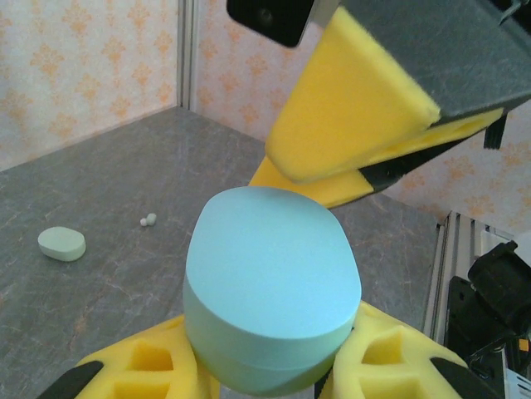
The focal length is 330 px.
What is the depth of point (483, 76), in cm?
7.5
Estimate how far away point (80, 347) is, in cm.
35.6
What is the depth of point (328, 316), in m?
0.06
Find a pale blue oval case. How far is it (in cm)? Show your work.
Position in the image: (271, 294)
Endpoints: (184, 283), (359, 301)
Size in pixels = sqrt((359 - 184)**2 + (301 - 283)**2) = 176 px
Physical size ~ 3.6 cm
Distance = focal length * physical size / size in pixels = 330 * 3.6 / 176 = 6.8 cm
